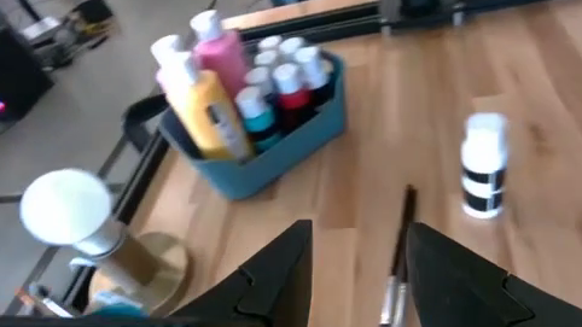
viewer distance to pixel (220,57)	41 centimetres
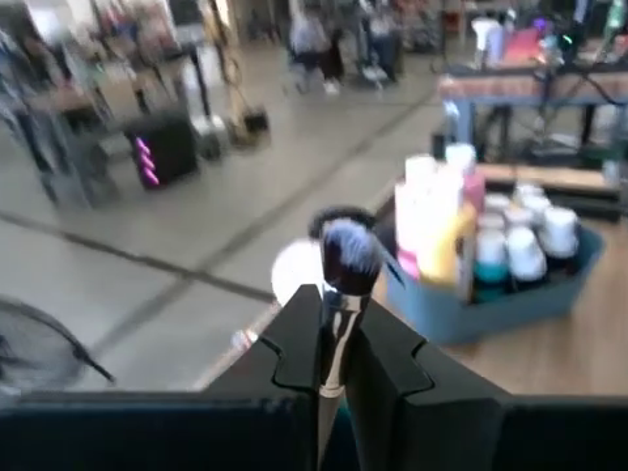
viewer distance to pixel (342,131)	430 centimetres
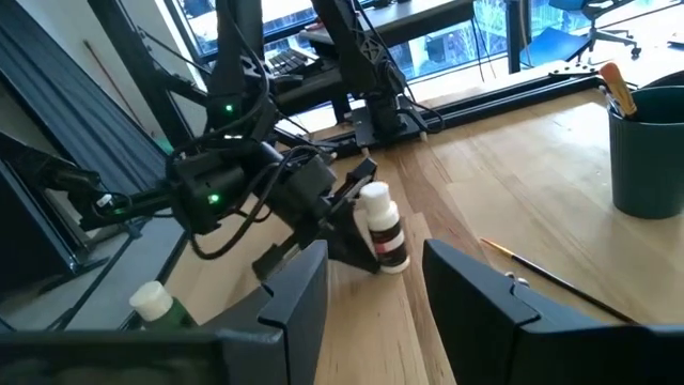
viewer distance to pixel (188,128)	61 centimetres
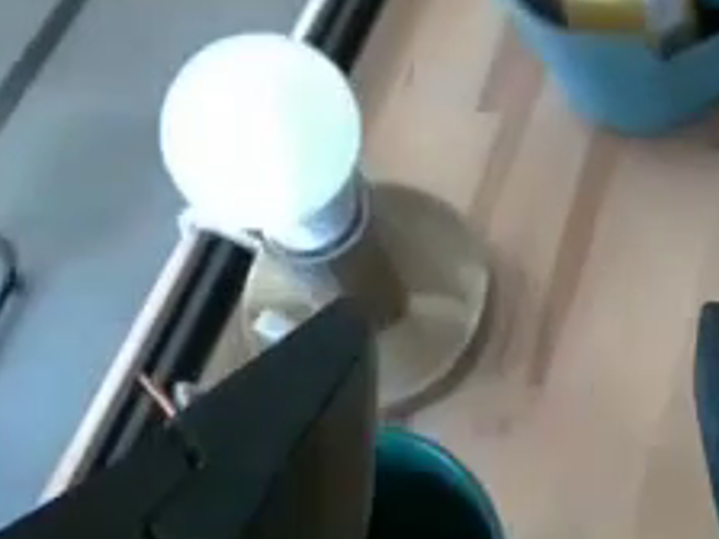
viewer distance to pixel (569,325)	39 centimetres
